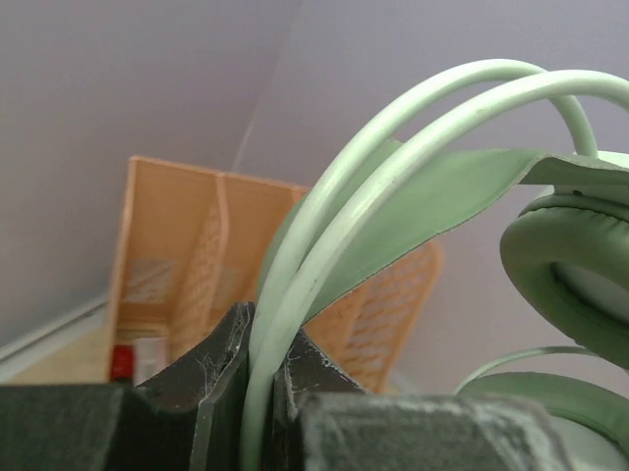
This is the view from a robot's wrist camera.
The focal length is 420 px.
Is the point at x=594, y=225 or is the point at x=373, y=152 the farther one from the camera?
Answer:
point at x=594, y=225
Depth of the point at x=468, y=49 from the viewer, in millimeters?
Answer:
480
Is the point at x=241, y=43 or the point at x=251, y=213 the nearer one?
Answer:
point at x=251, y=213
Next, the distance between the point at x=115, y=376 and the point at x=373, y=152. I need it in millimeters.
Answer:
475
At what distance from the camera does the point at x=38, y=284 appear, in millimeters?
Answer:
485
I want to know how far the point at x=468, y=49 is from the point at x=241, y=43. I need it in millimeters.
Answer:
263
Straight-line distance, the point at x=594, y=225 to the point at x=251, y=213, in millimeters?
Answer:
328
